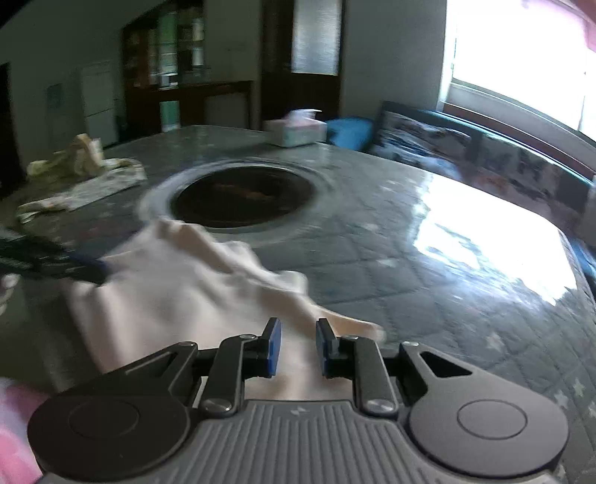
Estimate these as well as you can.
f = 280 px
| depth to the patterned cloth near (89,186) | 0.441 meters |
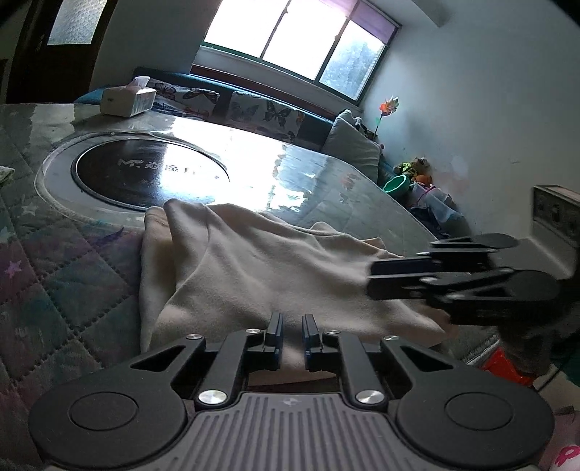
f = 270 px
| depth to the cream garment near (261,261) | 0.211 meters |
